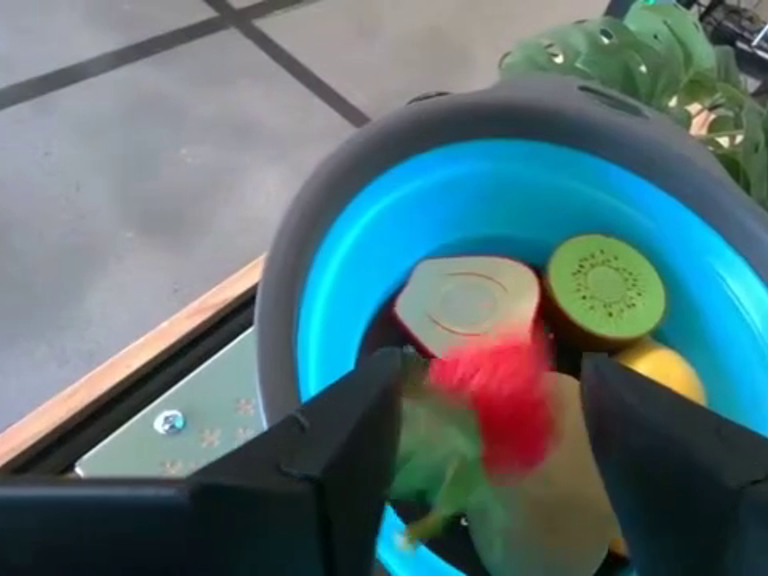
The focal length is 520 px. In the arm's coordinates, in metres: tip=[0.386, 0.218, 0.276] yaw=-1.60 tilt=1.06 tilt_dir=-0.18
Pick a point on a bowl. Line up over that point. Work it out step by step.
Bowl: pixel (730, 304)
Spot straight below the gripper: (438, 461)
Error right in the image ≈ 0.120 m
Error up in the image ≈ 0.076 m
Image right, in the arm's axes = (cos(yaw), sin(yaw)) = (cos(-1.60), sin(-1.60)) = (-0.029, -1.000)
Image up, in the arm's axes = (-sin(yaw), cos(yaw)) = (1.000, -0.029)
Move = error right × image right + error up × image up = 0.120 × (-0.029, -1.000) + 0.076 × (1.000, -0.029) = (0.073, -0.122) m
New position = tip + move = (0.386, 0.218) + (0.073, -0.122) = (0.459, 0.096) m
Distance to move = √(0.073² + (-0.122)²) = 0.142 m
Lined up to begin with (within 0.02 m)? 0.142 ≥ 0.02, so no
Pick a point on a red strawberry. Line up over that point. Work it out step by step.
Red strawberry: pixel (492, 399)
Spot straight below the gripper: (438, 461)
Error right in the image ≈ 0.014 m
Error up in the image ≈ 0.016 m
Image right, in the arm's axes = (cos(yaw), sin(yaw)) = (cos(-1.60), sin(-1.60)) = (-0.029, -1.000)
Image up, in the arm's axes = (-sin(yaw), cos(yaw)) = (1.000, -0.029)
Move = error right × image right + error up × image up = 0.014 × (-0.029, -1.000) + 0.016 × (1.000, -0.029) = (0.016, -0.014) m
New position = tip + move = (0.386, 0.218) + (0.016, -0.014) = (0.402, 0.204) m
Distance to move = √(0.016² + (-0.014)²) = 0.021 m
Lined up to begin with (within 0.02 m)? 0.021 ≥ 0.02, so no
